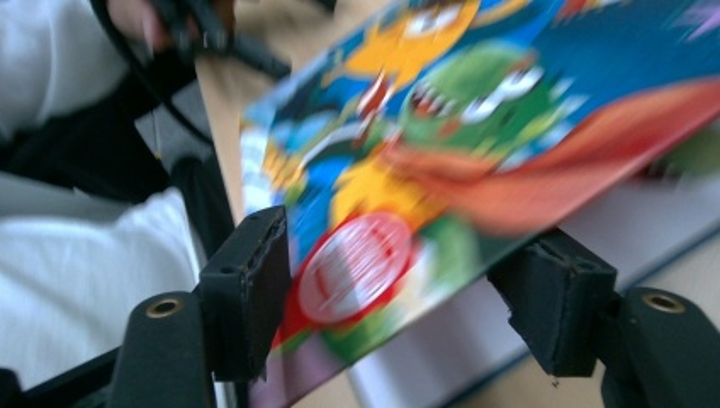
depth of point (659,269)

~0.128 meters

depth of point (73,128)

~0.380 meters

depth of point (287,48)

~0.288 meters

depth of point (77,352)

~0.224 meters

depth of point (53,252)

~0.272 meters

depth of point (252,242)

~0.082 meters

